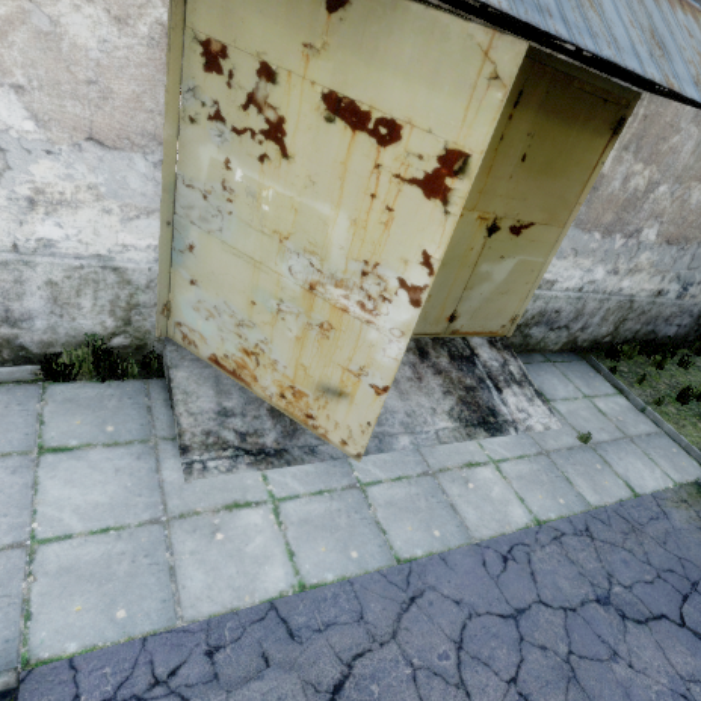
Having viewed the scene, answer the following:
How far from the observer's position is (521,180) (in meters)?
6.49

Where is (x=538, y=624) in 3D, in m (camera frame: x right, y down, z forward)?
(1.85, 2.69, 4.48)

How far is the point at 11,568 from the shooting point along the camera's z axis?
3.85 m

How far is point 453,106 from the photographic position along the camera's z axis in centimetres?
333

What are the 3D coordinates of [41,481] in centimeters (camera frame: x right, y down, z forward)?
(-275, 119, 451)

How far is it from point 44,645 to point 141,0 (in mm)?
4915

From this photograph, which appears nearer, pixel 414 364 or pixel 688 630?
pixel 688 630

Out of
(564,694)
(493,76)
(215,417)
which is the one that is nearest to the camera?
(493,76)

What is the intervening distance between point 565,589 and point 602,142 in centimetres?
580

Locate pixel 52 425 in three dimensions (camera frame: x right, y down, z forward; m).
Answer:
(-2.96, 0.77, 5.03)

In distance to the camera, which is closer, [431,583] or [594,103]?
[431,583]

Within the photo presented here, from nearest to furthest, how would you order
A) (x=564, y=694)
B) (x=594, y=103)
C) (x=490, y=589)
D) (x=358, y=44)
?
(x=358, y=44) → (x=564, y=694) → (x=490, y=589) → (x=594, y=103)

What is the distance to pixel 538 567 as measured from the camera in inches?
198

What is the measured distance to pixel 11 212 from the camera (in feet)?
15.3

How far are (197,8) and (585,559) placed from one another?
6.59 meters

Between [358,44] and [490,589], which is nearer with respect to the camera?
[358,44]

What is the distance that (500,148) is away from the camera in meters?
6.07

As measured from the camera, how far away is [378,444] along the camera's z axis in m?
5.94

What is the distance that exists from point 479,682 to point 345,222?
4053 millimetres

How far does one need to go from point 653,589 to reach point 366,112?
5.79 metres

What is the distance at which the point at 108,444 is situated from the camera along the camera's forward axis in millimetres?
5005

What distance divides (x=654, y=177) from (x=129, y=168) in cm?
744

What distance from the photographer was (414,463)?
5873 millimetres
